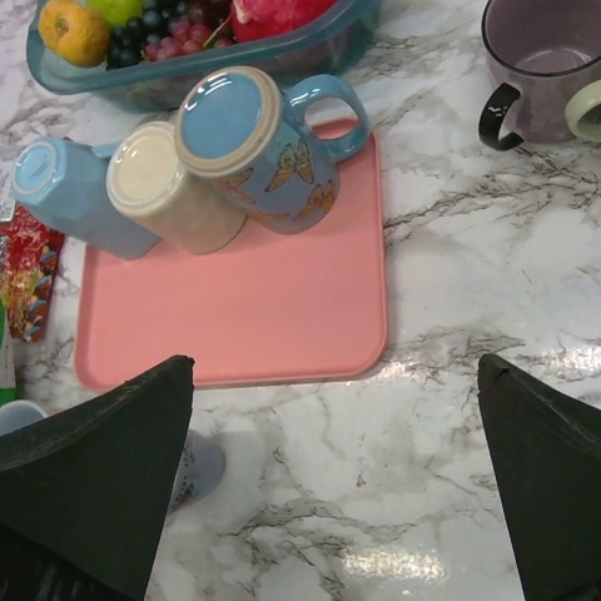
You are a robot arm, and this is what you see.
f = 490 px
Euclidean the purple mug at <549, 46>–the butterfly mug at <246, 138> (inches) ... 9.4
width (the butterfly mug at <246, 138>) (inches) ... 4.9
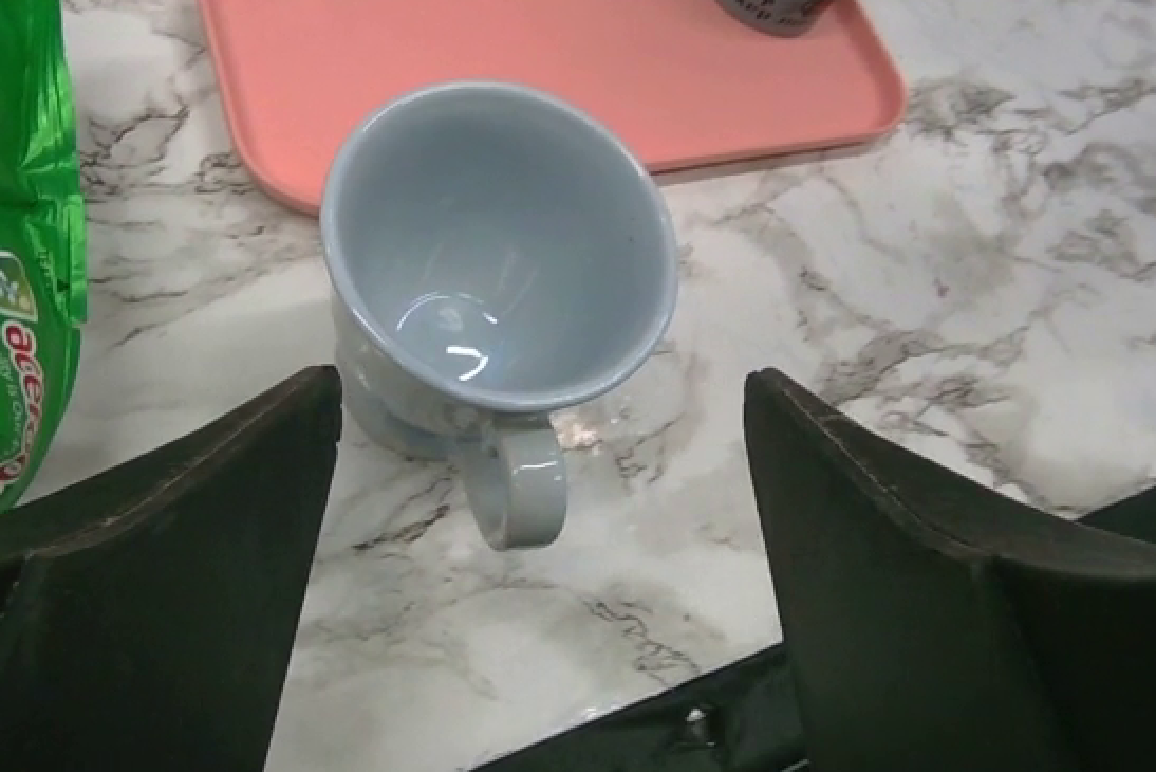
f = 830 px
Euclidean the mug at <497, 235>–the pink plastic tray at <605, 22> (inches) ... 6.7
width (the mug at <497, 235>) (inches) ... 3.0
